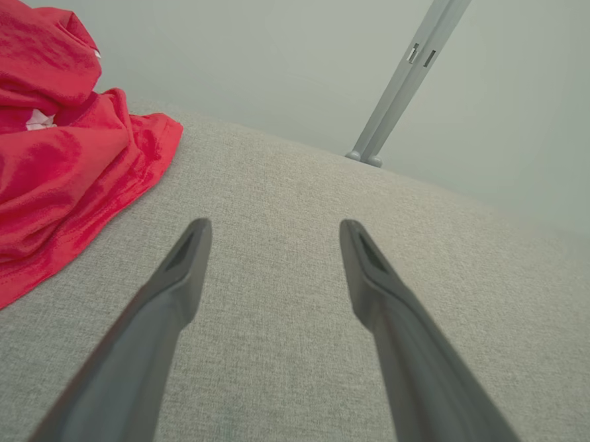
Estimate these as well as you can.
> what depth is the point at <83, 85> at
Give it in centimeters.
I'd say 20.9 centimeters.
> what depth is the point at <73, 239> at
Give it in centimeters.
I'd say 17.8 centimeters.
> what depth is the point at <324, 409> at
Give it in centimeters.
I'd say 17.5 centimeters.
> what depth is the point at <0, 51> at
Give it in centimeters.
I'd say 16.6 centimeters.
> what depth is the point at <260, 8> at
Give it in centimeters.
I'd say 51.9 centimeters.
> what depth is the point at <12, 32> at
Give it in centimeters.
I'd say 16.6 centimeters.
